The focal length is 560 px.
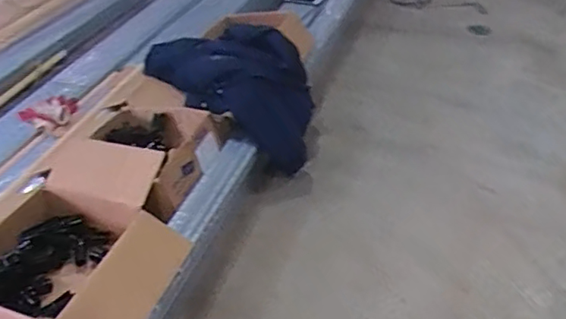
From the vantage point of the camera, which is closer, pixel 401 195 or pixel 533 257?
pixel 533 257

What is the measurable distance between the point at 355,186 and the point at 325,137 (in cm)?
23.7

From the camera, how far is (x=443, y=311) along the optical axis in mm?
1192

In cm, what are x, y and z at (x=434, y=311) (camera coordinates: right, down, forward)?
(32.4, 32.4, 119.3)

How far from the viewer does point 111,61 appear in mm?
2028

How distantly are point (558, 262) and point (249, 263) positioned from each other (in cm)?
73.0

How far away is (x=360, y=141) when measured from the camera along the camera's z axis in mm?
1757

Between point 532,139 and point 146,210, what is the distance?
4.136 ft

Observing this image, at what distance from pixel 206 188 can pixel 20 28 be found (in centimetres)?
107.4

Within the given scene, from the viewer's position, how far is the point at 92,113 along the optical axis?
159.2 cm

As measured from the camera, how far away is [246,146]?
60.78 inches

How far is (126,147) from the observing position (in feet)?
4.280

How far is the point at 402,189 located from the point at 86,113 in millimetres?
928

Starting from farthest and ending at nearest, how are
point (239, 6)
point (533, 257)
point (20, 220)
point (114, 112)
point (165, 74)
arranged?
point (239, 6) > point (165, 74) > point (114, 112) > point (533, 257) > point (20, 220)

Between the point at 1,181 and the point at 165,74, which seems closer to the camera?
the point at 1,181

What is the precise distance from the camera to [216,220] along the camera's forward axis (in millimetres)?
1306

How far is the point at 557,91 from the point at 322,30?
0.940 meters

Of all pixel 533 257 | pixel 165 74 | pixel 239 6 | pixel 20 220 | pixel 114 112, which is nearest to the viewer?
pixel 20 220

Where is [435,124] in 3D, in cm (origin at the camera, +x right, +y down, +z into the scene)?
(49.6, -11.5, 180.9)

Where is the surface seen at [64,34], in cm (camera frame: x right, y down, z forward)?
(-81.1, -46.3, 206.5)

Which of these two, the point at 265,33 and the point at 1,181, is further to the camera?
the point at 265,33

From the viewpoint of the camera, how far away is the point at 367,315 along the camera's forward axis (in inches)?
46.94

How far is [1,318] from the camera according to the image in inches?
39.64
